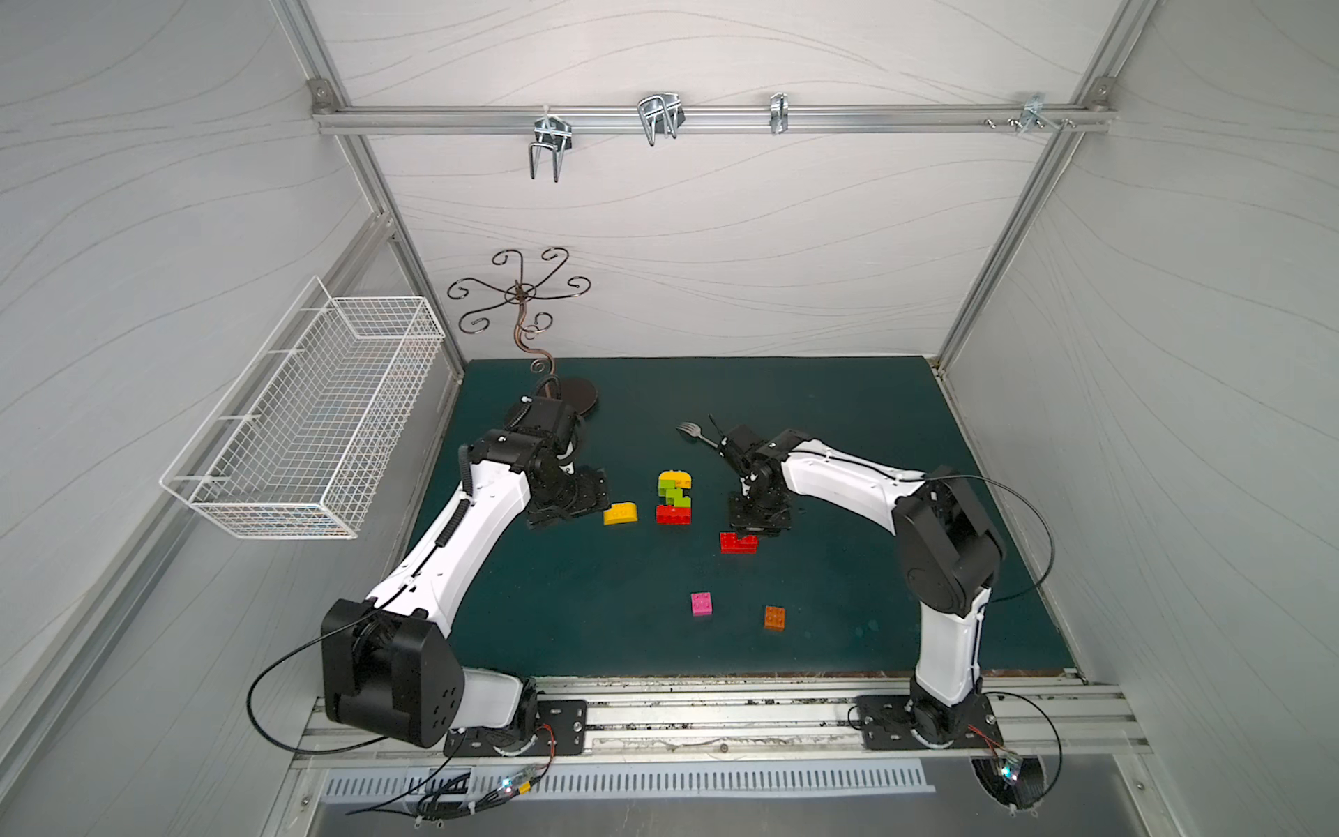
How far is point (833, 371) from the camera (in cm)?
124.5
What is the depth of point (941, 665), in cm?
61.2
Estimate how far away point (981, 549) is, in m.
0.527
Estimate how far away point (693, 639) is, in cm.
85.2
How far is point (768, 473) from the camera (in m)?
0.695
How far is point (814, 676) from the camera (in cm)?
80.0
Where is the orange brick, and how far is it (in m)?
(775, 616), 0.841 m
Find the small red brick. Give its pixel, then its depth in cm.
(667, 515), 95.9 cm
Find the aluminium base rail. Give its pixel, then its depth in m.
(1042, 717), 0.688 m
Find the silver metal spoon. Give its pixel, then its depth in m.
(692, 430), 1.102 m
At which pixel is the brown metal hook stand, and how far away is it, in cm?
(580, 396), 114.1 cm
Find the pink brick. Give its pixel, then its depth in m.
(702, 603), 0.857 m
